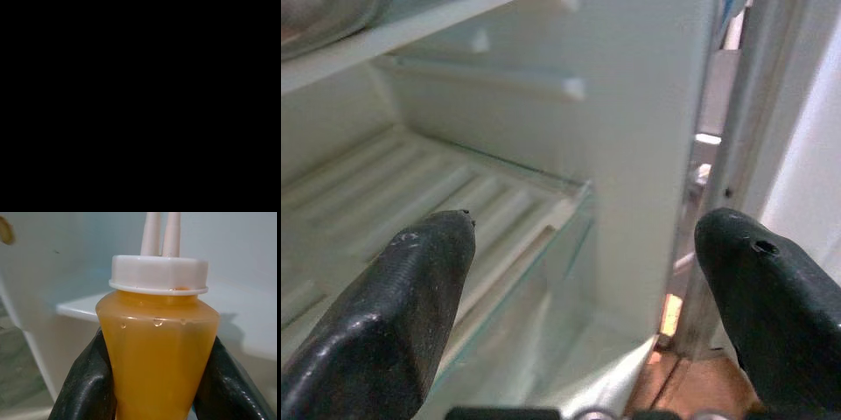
The orange squeeze bottle seen at (158, 355) lies at a distance from the white cap seen at (158, 275) of about 3 centimetres.
From where the picture was taken, the spot at pixel (198, 270) is about 6 centimetres away.
A string stretched from the spot at pixel (198, 270) to the spot at pixel (200, 399) would measure 5 centimetres.
Measured from the camera, the farther of the spot at pixel (66, 301) and the orange squeeze bottle seen at (158, 355) is the spot at pixel (66, 301).
Looking through the camera, the white cap seen at (158, 275) is about 6 centimetres away.
From the camera's viewpoint, the farther of the spot at pixel (124, 334) and the spot at pixel (7, 281) is the spot at pixel (7, 281).
The range from the camera to the spot at pixel (174, 227) is 6 centimetres.
